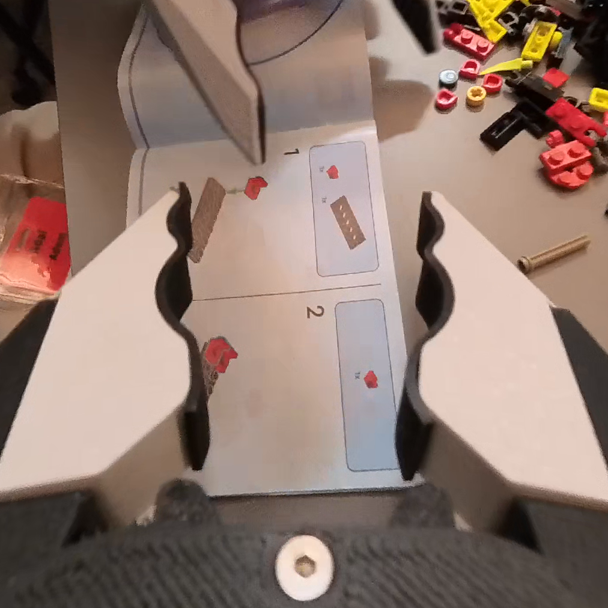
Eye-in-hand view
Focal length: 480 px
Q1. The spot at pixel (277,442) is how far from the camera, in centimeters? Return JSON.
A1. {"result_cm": 16.7}

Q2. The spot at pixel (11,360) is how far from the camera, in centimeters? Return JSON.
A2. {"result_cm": 8.1}

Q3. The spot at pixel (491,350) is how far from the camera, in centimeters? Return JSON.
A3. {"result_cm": 8.2}

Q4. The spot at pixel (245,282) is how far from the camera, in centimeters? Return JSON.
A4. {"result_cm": 18.3}

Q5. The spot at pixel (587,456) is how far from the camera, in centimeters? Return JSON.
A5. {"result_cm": 6.8}

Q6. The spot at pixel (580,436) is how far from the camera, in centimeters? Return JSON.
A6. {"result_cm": 7.0}

